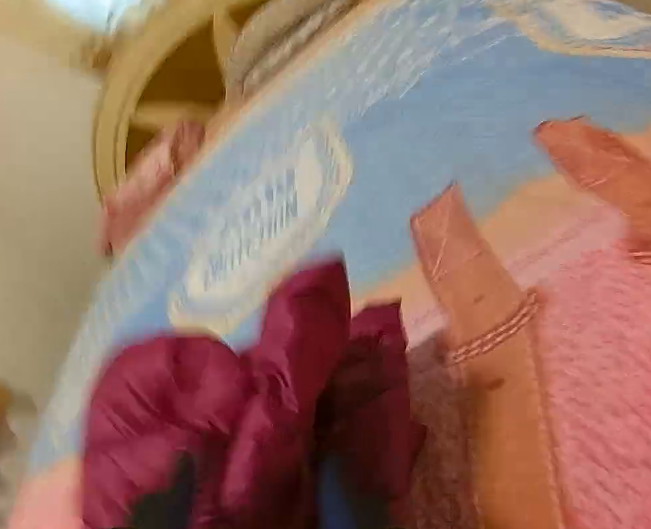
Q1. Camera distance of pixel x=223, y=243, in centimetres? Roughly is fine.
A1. roughly 62 cm

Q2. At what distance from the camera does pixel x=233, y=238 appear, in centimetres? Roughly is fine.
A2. roughly 60 cm

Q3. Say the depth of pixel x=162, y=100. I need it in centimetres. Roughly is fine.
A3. roughly 165 cm

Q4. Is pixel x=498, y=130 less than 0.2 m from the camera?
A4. no

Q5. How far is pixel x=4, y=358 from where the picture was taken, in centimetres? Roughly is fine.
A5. roughly 155 cm

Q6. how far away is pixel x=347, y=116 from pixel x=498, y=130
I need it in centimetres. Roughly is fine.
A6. roughly 30 cm

